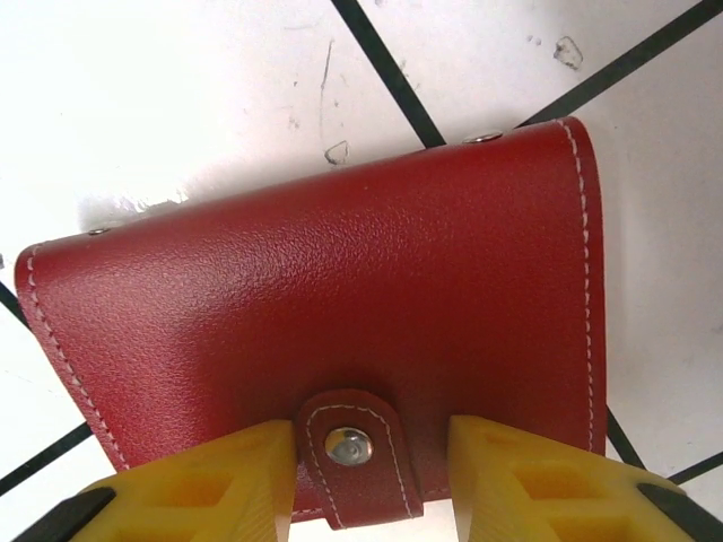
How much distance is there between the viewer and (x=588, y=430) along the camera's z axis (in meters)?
0.09

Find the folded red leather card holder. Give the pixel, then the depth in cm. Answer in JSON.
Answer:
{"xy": [327, 282], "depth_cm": 8.0}

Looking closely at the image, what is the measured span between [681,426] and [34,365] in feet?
0.53

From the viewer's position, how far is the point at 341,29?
0.277 feet

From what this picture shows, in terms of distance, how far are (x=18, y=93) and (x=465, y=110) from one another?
0.09 metres

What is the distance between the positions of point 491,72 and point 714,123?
46 millimetres

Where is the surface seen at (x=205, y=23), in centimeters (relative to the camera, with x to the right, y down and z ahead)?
(-3.0, -4.8, 8.5)

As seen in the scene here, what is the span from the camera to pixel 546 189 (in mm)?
73

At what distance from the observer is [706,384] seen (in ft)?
0.35

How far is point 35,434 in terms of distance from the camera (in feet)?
0.38

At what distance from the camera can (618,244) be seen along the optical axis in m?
0.10

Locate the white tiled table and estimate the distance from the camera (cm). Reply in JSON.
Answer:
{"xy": [170, 102], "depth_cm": 8.9}

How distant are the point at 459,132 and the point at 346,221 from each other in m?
0.03

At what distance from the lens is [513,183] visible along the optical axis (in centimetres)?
7.3

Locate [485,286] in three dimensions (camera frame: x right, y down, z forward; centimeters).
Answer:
(2.2, 0.2, 7.9)

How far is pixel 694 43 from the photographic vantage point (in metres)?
0.08
